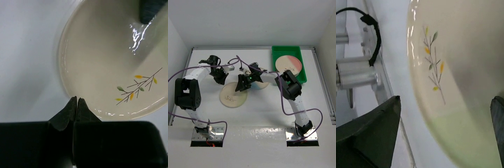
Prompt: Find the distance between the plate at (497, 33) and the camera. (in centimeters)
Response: ~14.5 cm.

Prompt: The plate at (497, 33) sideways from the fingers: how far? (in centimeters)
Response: 3.7 cm right.

